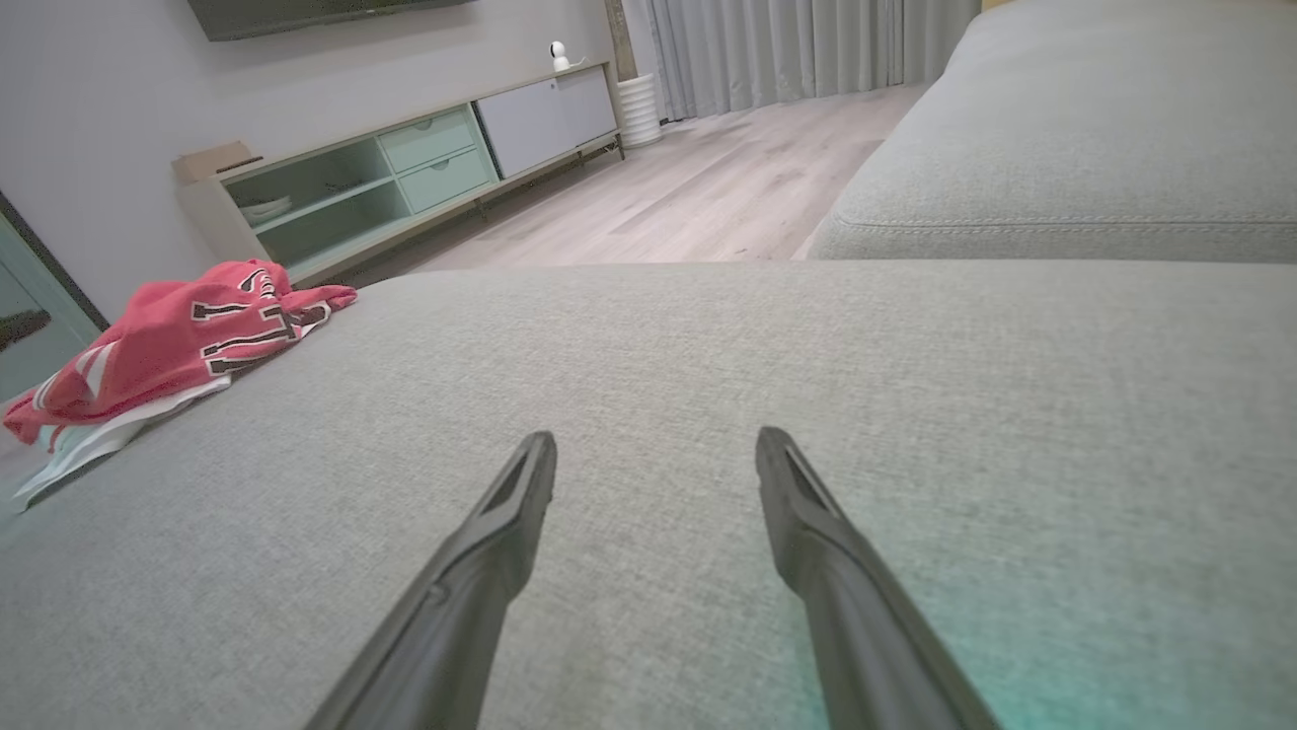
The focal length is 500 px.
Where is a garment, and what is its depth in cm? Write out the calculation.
Position in the image: (172, 339)
Endpoints: (130, 300), (191, 403)
Apparent size = sqrt((191 - 130)^2 + (403 - 300)^2) = 120 px
Real size: about 7.4 cm
Distance = focal length * real size / apparent size = 500 * 7.4 / 120 = 30.8 cm
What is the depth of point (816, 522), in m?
0.080
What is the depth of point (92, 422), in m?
0.290
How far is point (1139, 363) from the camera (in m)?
0.132
